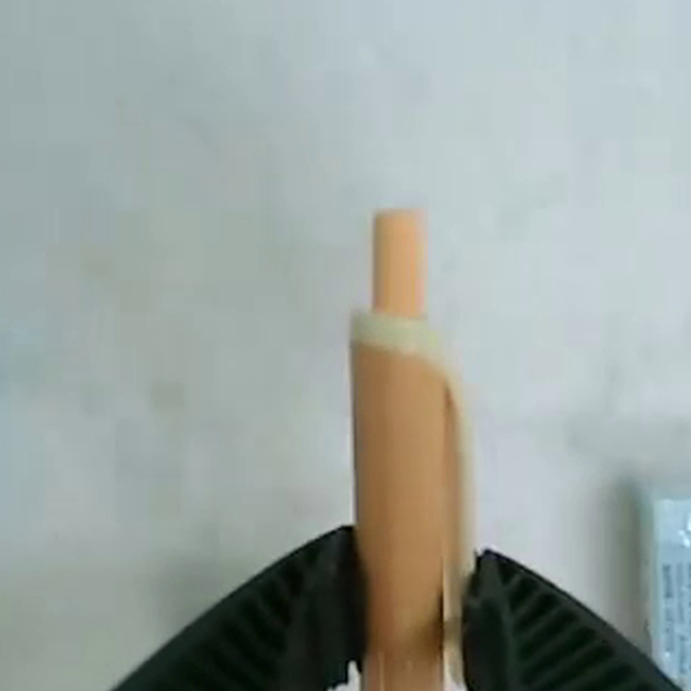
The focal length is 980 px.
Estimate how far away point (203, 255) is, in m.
0.178
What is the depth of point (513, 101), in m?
0.175
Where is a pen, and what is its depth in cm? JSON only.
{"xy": [396, 398], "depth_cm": 12.1}
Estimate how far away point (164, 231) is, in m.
0.177
